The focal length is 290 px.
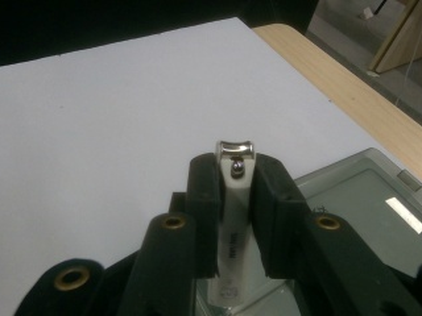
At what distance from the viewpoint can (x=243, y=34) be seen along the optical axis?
391 mm

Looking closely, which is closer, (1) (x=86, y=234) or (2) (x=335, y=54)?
(1) (x=86, y=234)

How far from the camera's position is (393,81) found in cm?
148.1

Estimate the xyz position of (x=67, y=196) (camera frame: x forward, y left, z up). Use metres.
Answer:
(0.222, 0.112, -0.031)

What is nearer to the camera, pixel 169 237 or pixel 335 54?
pixel 169 237

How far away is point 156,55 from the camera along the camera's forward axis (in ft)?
1.129

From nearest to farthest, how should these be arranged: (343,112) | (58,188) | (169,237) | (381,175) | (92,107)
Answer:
(169,237) < (58,188) < (381,175) < (92,107) < (343,112)

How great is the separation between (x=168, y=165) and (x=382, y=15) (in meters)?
2.269

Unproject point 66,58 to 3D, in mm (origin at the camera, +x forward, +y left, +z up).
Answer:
(327, 167, 115)

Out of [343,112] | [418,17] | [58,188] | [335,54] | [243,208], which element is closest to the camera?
[243,208]

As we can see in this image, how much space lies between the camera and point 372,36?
1.745 metres

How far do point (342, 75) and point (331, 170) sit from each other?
0.202 meters

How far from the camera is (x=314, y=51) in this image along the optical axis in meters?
0.419

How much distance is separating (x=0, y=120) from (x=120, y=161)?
12.5 centimetres

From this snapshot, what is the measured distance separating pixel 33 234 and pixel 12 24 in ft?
1.913

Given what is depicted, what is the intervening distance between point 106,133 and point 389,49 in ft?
5.148

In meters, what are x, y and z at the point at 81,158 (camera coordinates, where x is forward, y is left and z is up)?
(0.246, 0.112, -0.001)

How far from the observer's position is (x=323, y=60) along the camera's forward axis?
40.8cm

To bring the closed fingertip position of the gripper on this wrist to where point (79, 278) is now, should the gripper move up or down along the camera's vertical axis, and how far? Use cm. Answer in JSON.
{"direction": "down", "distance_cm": 1.8}

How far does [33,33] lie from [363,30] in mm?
1836

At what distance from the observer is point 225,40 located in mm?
378

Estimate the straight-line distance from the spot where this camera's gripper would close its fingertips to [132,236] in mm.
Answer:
127

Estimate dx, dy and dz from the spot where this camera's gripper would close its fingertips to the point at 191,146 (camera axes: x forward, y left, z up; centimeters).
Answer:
(15.3, 2.5, 1.7)

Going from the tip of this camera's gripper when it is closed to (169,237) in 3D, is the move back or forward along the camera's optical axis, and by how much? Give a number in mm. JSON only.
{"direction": "back", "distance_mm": 50}

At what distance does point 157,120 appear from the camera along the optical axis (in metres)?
0.281

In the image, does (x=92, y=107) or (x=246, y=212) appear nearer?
(x=246, y=212)

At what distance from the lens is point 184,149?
26.2 centimetres
